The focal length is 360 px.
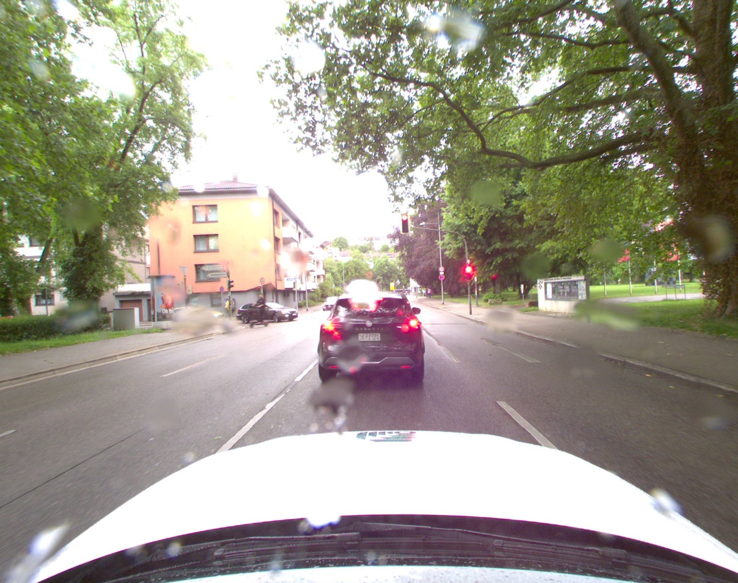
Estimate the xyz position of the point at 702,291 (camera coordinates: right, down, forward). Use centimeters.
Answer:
(952, 1, 1010)

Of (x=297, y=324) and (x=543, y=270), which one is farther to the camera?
(x=543, y=270)

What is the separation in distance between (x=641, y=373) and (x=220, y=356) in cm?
994

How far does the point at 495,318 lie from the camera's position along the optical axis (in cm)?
1899

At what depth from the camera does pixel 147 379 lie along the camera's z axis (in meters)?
7.68

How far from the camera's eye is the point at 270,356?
9538 millimetres

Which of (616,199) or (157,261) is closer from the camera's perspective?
(616,199)

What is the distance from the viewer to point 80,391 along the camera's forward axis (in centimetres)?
704

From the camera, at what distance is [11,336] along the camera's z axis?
47.9ft

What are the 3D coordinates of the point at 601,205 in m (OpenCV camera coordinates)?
(11.16, -4.07, 17.12)

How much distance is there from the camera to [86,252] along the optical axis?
1777 cm

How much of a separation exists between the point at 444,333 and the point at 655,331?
650cm

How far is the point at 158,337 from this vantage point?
15517 millimetres

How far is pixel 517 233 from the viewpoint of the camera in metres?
31.9

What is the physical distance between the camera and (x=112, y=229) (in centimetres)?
1842

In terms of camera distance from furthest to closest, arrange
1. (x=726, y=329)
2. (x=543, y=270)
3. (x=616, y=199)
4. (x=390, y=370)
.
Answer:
(x=543, y=270)
(x=616, y=199)
(x=726, y=329)
(x=390, y=370)

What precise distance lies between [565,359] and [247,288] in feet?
102

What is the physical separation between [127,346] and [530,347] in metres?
13.4

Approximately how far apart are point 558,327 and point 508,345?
3725mm

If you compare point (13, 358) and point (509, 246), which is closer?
point (13, 358)

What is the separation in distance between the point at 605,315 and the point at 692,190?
6.45m

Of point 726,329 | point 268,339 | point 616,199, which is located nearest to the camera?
point 726,329

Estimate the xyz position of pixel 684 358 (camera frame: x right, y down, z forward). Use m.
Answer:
(6.06, 1.27, 6.79)
